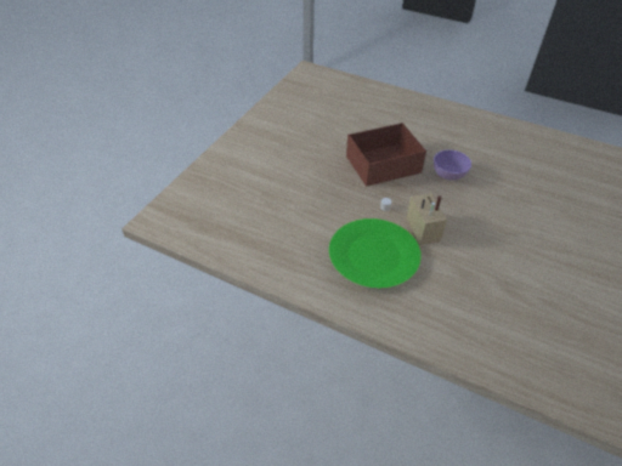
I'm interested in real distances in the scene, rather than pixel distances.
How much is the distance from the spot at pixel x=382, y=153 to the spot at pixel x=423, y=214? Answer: 29.7cm
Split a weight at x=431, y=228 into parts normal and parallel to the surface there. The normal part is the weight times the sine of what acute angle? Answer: 1°
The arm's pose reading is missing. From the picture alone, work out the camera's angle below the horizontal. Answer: 47°
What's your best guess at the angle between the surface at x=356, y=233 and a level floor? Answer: 17°
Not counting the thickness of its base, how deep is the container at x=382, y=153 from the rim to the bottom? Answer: 6.6cm
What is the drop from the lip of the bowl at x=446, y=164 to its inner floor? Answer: 3.4cm
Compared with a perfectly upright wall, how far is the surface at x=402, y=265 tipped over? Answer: 73°
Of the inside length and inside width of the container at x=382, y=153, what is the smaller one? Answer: 11.8cm
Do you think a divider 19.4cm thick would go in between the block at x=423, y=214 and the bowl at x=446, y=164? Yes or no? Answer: No
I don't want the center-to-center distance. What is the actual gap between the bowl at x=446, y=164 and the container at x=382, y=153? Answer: 2.2cm
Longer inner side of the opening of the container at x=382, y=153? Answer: 14.6cm
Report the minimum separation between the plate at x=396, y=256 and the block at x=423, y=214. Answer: 1.1cm
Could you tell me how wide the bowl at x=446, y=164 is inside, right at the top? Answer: 8.6cm
